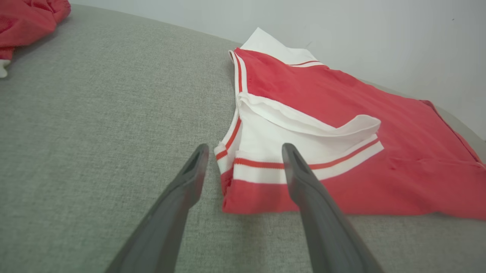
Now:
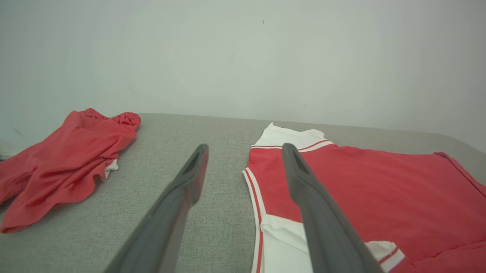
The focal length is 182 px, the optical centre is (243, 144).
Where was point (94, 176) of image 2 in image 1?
out of view
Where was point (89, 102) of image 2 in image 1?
out of view
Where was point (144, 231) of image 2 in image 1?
on the gripper
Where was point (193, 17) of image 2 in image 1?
out of view
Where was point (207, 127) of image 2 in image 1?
[178, 38]
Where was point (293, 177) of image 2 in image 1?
on the gripper
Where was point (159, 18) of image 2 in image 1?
out of view
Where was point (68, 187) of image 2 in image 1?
out of view
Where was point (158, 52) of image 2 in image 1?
out of view
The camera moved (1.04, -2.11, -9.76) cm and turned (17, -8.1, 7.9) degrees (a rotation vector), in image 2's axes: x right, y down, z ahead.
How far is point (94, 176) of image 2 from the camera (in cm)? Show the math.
Match in image 1: out of view, so can't triangulate
Estimated depth ≈ 22.7 cm
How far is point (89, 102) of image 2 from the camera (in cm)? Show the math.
Match in image 1: out of view, so can't triangulate
Estimated depth ≈ 58.8 cm
